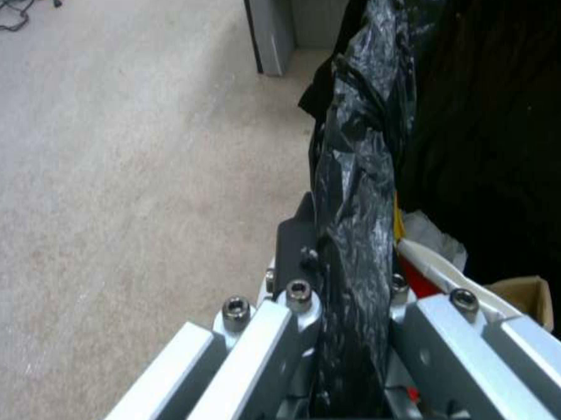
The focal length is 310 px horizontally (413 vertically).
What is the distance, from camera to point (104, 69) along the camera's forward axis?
98.6cm

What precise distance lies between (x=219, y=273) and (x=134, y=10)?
1052 mm

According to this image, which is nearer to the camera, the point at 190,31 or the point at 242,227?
the point at 242,227

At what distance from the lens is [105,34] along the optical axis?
1131mm

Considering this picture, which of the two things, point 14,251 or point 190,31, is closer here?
point 14,251

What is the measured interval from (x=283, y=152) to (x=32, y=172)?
25.14 inches

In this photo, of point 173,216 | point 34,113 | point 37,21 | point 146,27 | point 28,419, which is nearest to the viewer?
point 28,419

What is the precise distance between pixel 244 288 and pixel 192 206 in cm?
19.1

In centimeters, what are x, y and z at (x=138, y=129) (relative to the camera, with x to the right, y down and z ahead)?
(-36.4, -15.4, 78.6)

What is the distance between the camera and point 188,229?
58.7cm

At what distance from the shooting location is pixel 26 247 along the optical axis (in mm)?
638

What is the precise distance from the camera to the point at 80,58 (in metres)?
1.061

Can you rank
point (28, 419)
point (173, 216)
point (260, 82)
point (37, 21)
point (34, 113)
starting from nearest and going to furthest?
point (28, 419) < point (173, 216) < point (260, 82) < point (34, 113) < point (37, 21)

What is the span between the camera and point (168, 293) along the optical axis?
524 mm

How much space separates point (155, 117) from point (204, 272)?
0.417m

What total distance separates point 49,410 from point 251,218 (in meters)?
0.386

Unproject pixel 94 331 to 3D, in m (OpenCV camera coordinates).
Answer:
(-0.314, 0.155, 0.513)

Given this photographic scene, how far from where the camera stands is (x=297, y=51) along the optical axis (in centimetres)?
84.3

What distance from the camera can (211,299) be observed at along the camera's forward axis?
50.3 centimetres

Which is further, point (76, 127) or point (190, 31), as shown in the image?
point (190, 31)

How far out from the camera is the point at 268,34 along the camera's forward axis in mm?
734

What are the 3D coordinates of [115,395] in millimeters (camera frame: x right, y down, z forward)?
(-247, 209, 452)

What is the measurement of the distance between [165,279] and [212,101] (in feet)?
1.282
